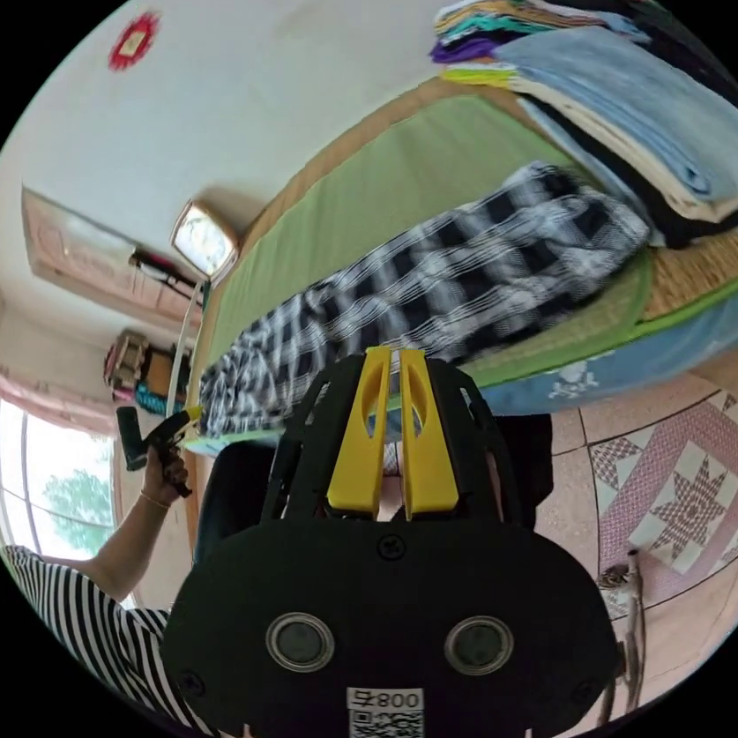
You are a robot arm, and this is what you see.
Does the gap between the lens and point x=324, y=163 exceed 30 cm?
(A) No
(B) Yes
B
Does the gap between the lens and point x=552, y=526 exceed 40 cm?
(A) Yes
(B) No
A
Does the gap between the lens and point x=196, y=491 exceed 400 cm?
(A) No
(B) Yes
A
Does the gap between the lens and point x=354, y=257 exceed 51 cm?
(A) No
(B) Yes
A
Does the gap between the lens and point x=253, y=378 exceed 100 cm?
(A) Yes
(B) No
B
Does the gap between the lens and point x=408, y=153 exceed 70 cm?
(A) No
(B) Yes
A
